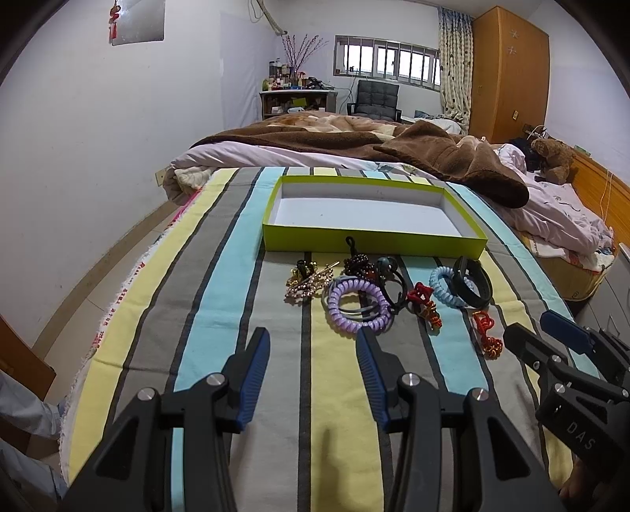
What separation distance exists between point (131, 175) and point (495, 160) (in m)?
1.631

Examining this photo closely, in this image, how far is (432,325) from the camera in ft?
0.619

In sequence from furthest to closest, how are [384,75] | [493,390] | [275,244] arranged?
[384,75] → [275,244] → [493,390]

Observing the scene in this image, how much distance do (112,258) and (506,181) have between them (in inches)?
67.12

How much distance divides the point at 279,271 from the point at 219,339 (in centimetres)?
9.3

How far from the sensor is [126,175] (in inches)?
37.05

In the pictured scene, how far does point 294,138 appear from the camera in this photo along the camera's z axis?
74.9 cm

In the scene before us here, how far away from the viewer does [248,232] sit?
0.295 m

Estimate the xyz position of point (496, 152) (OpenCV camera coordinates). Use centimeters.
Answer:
(92.9, -59.6, 83.9)

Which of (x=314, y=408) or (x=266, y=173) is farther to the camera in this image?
(x=266, y=173)

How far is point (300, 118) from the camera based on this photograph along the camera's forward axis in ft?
3.474

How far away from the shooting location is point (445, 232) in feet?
1.014

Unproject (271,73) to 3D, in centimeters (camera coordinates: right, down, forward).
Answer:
(-45.1, -221.2, 200.8)

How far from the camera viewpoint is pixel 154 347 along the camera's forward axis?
0.167 metres

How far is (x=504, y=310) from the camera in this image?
0.663ft

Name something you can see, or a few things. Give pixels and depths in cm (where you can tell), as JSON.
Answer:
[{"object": "striped bedspread", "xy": [221, 299], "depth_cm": 21.3}, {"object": "beaded dark hair tie", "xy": [388, 275]}, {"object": "purple coil hair tie", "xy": [356, 301]}, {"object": "gold hair clip", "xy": [309, 279], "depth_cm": 22.6}]

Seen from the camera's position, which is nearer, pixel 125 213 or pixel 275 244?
pixel 275 244

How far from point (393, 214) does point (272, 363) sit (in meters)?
0.267
